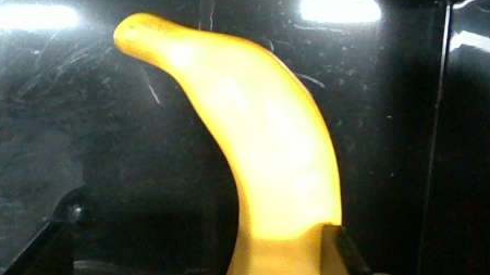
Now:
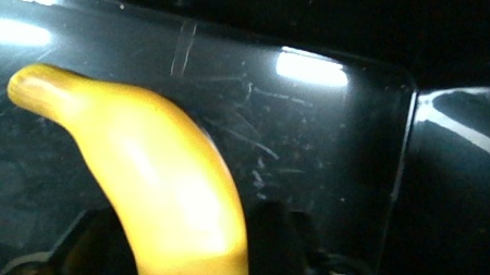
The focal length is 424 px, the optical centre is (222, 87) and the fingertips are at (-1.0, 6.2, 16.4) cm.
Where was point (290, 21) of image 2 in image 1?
out of view
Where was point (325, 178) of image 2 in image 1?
[370, 99]
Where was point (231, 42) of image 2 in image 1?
out of view
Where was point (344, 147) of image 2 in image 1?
[386, 67]
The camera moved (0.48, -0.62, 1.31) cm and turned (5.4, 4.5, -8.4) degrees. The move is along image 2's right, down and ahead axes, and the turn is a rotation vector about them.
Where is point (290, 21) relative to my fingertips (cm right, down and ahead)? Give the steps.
In image 1: out of view, so can't triangulate
Depth by eye ≈ 14.4 cm
Right of the camera = (x - centre x) × depth / focal length = (290 - 222) × 14.4 / 424 = 2.3 cm
Down from the camera = (y - centre y) × depth / focal length = (21 - 87) × 14.4 / 424 = -2.2 cm
From the fingertips = (right, down, depth) - fingertips = (2.3, -2.2, 14.4) - (-1.0, 6.2, 16.4) = (3.3, -8.4, -2.0) cm
Would closing now pinch that exact spot? no
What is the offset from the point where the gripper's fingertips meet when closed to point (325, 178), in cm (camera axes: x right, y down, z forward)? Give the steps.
In image 1: (370, 99)
Lens distortion: small
Without the rotation = (370, 99) rotated by (-5.4, -4.5, 8.4) degrees = (329, 157)
Disparity in y = 157 - 178 = -21 px
Pixels from centre = 157 - 87 = 70 px
Depth = (focal length × move down - pixels from centre × move ahead) / disparity = (424 × (-0.62) - 70 × 1.31) / (-21) = (-262.88 - 91.7) / (-21) = -354.58 / (-21) = 16.9 cm
Right of the camera = (x - centre x) × depth / focal length = (325 - 222) × 16.9 / 424 = 4.1 cm
Down from the camera = (y - centre y) × depth / focal length = (178 - 87) × 16.9 / 424 = 3.6 cm
From the fingertips = (right, down, depth) - fingertips = (4.1, 3.6, 16.9) - (-1.0, 6.2, 16.4) = (5.1, -2.6, 0.5) cm
Would closing now pinch that exact spot? no
